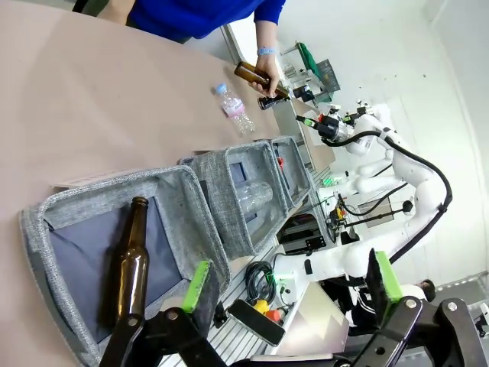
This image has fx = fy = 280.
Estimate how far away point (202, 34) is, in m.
0.699
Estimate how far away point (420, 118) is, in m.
2.887
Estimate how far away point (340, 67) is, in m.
3.223
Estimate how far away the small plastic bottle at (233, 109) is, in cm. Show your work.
Physical size ≈ 5.5 cm
Edges: (226, 114), (242, 104)
Apparent size = sqrt((242 - 226)^2 + (114 - 104)^2) = 19 px
Distance from the camera = focal length * physical size / apparent size = 280 * 5.5 / 19 = 81.1 cm
